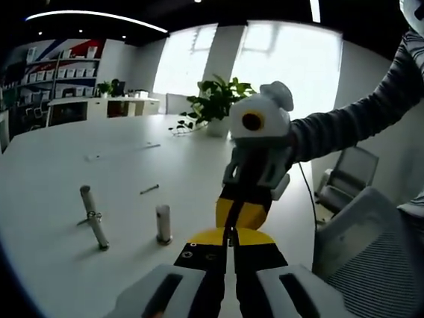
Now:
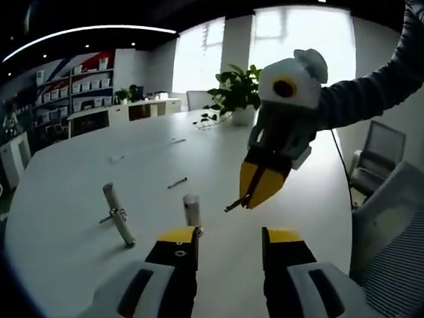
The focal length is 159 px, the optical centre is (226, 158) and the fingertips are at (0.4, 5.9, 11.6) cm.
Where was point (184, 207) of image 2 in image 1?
[156, 216]
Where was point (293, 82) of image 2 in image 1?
[261, 115]
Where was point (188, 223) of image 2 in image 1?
[159, 231]
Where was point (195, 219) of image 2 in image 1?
[166, 228]
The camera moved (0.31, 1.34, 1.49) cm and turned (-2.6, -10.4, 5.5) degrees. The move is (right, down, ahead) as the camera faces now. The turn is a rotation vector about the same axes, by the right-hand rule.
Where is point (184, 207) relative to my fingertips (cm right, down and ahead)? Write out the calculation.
Match in image 1: (156, 216)
Lens distortion: too large to triangulate
Depth by eye ≈ 18.2 cm
Right of the camera ≈ -5.1 cm
Down from the camera ≈ 5.9 cm
Offset = (right, down, depth) - fingertips = (-5.1, 5.9, 18.2) - (0.4, 5.9, 11.6) = (-5.5, 0.0, 6.6) cm
If I closed now, would that point be between the fingertips? no
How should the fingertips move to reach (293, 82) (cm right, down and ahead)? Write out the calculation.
Match in image 1: (261, 115)
Lens distortion: too large to triangulate
Depth by eye ≈ 14.0 cm
Right of the camera ≈ 7.0 cm
Down from the camera ≈ -7.9 cm
Offset = (right, down, depth) - fingertips = (7.0, -7.9, 14.0) - (0.4, 5.9, 11.6) = (6.6, -13.8, 2.4) cm
If I closed now, would that point be between the fingertips? no
